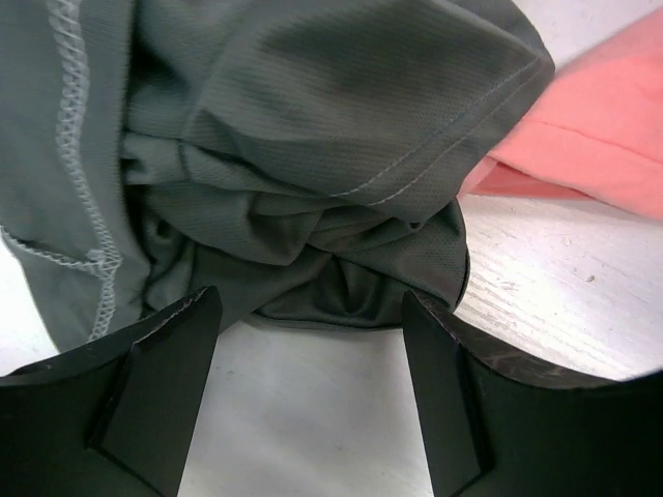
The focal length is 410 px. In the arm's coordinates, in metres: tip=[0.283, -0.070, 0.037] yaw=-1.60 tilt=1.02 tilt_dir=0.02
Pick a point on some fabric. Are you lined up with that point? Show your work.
Fabric: pixel (587, 142)
Where the gripper would land if it went straight down: (313, 299)
Offset right in the picture ~ 0.098 m
Offset up in the picture ~ 0.055 m
Picture right, in the arm's axes = (cos(yaw), sin(yaw)) = (cos(-1.60), sin(-1.60)) = (-0.029, -1.000)
Picture up, in the arm's axes = (-sin(yaw), cos(yaw)) = (1.000, -0.029)
Move = offset right * picture right + offset up * picture up = 0.098 * (-0.029, -1.000) + 0.055 * (1.000, -0.029) = (0.052, -0.100) m
Target = tip + move = (0.283, -0.070) + (0.052, -0.100) = (0.335, -0.170) m
Length of the move = sqrt(0.052**2 + (-0.100)**2) = 0.113 m
Lined up (within 0.02 m)? 0.113 >= 0.02, so no
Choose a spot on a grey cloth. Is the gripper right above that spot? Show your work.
Grey cloth: pixel (275, 152)
Where the gripper would land if it went straight down: (313, 299)
Offset right in the picture ~ -0.002 m
Offset up in the picture ~ 0.035 m
Picture right, in the arm's axes = (cos(yaw), sin(yaw)) = (cos(-1.60), sin(-1.60)) = (-0.029, -1.000)
Picture up, in the arm's axes = (-sin(yaw), cos(yaw)) = (1.000, -0.029)
Move = offset right * picture right + offset up * picture up = -0.002 * (-0.029, -1.000) + 0.035 * (1.000, -0.029) = (0.035, 0.001) m
Target = tip + move = (0.283, -0.070) + (0.035, 0.001) = (0.318, -0.069) m
Length of the move = sqrt(0.035**2 + 0.001**2) = 0.035 m
Lined up (within 0.02 m)? 0.035 >= 0.02, so no
